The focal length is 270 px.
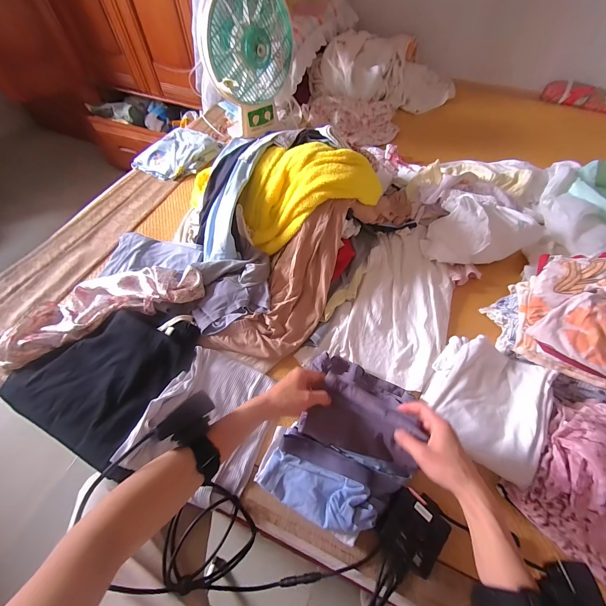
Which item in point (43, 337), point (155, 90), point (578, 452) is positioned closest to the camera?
point (578, 452)

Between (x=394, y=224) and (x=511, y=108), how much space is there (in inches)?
37.65

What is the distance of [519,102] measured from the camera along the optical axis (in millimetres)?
1139

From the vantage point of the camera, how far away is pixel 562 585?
24.8 cm

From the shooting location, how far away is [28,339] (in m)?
0.53

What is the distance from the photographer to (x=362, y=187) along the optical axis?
60.2 centimetres

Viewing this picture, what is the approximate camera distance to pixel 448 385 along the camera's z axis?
0.49 m

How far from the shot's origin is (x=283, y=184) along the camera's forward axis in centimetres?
60.2

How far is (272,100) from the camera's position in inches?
36.86

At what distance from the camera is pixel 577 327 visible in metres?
0.45

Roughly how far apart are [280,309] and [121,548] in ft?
1.36

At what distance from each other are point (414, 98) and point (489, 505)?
1363 mm

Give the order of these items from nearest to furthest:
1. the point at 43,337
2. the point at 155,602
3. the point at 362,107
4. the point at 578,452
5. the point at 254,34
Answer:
1. the point at 155,602
2. the point at 578,452
3. the point at 43,337
4. the point at 254,34
5. the point at 362,107

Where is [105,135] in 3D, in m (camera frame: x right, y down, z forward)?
(-1.033, -0.875, 1.435)

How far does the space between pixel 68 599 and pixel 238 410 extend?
0.640ft

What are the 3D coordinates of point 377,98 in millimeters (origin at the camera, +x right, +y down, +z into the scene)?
(275, -755, 1015)

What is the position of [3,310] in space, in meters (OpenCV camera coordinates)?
(-0.650, 0.016, 0.596)

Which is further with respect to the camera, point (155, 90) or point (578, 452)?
point (155, 90)

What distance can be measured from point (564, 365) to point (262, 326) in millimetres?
552

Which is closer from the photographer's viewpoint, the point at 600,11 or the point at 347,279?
the point at 347,279

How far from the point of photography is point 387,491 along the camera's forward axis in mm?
432

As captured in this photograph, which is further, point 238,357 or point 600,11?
point 600,11

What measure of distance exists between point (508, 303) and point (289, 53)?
967mm
